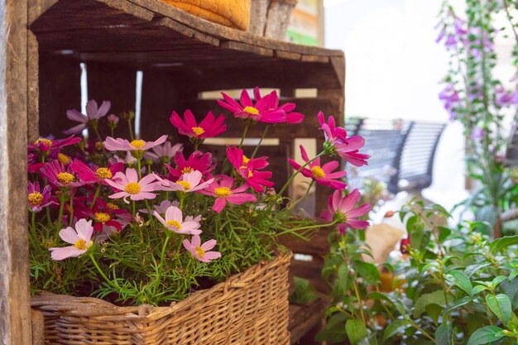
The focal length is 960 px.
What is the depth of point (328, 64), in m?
1.33
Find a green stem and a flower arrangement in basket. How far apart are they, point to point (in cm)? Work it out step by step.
Green stem: pixel (299, 171), depth ≈ 106.0 cm
Flower arrangement in basket: pixel (167, 207), depth ≈ 98.1 cm
Gap across the image ≈ 14.2 cm
Depth gap = 106.0 − 98.1 = 7.9 cm
Total distance = √(gap across the image² + depth gap²) = √(14.2² + 7.9²) = 16.2 cm
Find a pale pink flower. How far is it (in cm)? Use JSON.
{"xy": [131, 144], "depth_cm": 95.5}
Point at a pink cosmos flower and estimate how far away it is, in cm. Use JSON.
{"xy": [254, 108], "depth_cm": 103.4}
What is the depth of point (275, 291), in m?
1.11
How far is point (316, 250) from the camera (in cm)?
140.7
